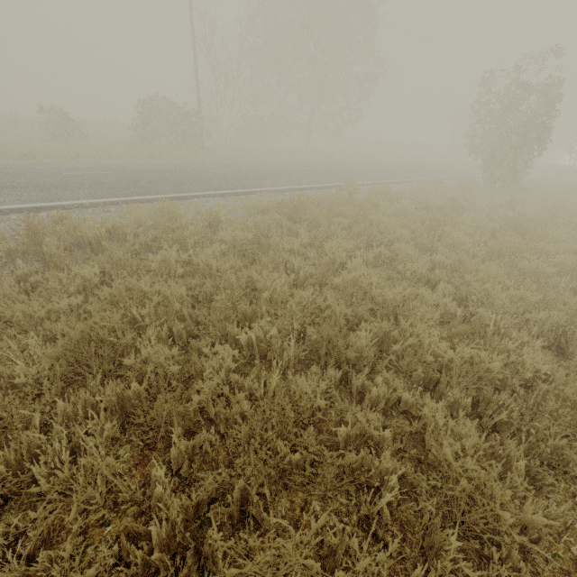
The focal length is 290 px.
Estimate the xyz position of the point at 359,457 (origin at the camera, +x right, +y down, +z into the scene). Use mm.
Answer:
(564, 1347, 2299)

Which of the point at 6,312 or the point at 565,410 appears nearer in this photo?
the point at 565,410

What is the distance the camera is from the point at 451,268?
18.9 ft

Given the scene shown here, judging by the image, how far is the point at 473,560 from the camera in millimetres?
1985

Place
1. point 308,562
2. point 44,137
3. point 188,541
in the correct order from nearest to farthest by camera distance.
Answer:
point 308,562
point 188,541
point 44,137

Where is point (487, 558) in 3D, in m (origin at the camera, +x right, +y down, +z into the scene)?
(1.38, 1.87, 2.00)

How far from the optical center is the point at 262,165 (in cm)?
1602

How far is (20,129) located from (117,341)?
29.3 metres

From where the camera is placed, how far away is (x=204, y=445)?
96.1 inches

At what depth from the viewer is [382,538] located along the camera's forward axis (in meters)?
2.05

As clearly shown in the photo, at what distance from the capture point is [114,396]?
8.32 feet

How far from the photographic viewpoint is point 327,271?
516cm

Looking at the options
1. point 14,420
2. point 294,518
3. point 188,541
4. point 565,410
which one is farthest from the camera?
point 565,410

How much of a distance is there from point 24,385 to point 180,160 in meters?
17.5

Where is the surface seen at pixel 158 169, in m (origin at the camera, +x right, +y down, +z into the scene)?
(-5.42, -4.93, 12.01)

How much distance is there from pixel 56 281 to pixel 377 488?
4.47 meters

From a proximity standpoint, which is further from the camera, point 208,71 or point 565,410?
point 208,71

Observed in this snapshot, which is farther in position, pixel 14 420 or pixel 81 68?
pixel 81 68

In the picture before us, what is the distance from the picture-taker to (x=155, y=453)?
8.02 ft

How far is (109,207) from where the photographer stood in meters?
7.72

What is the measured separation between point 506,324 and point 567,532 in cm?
248
